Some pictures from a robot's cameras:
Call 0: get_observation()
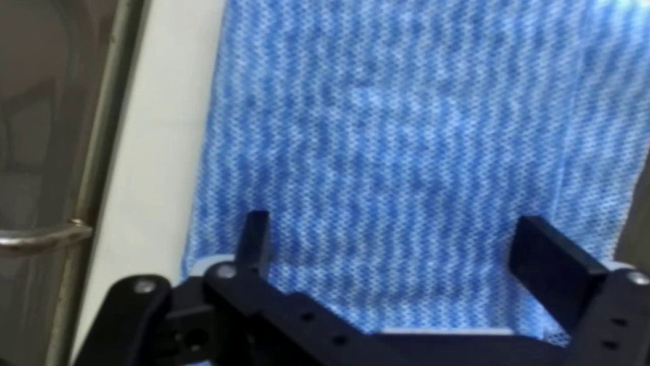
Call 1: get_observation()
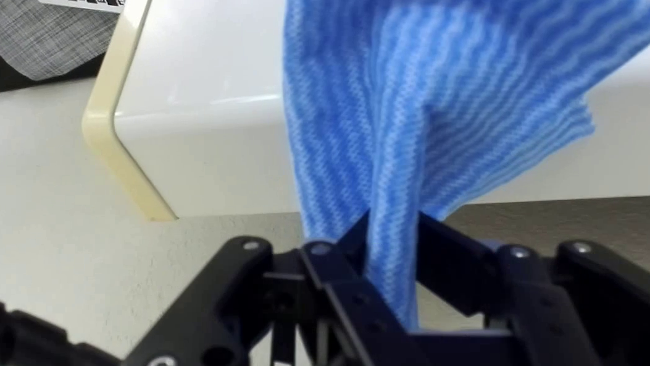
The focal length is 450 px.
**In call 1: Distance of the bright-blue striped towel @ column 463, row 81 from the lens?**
0.153 meters

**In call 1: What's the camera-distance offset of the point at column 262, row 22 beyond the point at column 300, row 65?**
0.080 meters

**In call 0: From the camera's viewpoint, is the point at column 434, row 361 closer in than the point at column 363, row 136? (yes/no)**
yes

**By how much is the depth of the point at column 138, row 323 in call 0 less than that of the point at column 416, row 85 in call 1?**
0.058 meters

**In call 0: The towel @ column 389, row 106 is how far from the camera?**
0.152 meters

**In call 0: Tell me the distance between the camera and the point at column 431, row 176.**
0.155 meters

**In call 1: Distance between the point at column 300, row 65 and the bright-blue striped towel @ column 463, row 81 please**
0.054 meters

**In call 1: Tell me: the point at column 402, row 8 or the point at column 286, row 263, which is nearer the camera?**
the point at column 286, row 263

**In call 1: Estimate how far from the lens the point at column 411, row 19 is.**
0.151 meters

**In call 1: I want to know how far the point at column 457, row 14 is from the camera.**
0.151 meters

